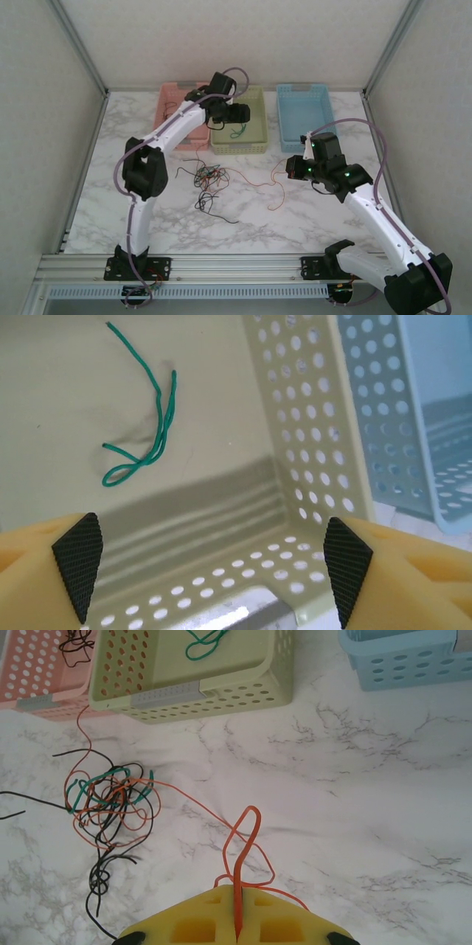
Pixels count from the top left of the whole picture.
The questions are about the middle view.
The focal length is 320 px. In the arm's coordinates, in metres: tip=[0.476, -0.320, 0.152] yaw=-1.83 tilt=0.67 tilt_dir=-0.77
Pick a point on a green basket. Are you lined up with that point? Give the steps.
Green basket: pixel (309, 403)
Going straight down, the gripper lands at: (145, 488)
Offset right in the picture ≈ 0.095 m
Offset up in the picture ≈ 0.056 m
Picture right, in the arm's axes = (cos(yaw), sin(yaw)) = (cos(-1.83), sin(-1.83)) = (-0.256, -0.967)
Picture up, in the arm's axes = (-sin(yaw), cos(yaw)) = (0.967, -0.256)
Move = offset right × picture right + offset up × picture up = 0.095 × (-0.256, -0.967) + 0.056 × (0.967, -0.256) = (0.030, -0.106) m
Target = tip + move = (0.476, -0.320) + (0.030, -0.106) = (0.506, -0.426) m
Length of the move = √(0.030² + (-0.106)²) = 0.110 m
Lined up (within 0.02 m)? 0.110 ≥ 0.02, so no
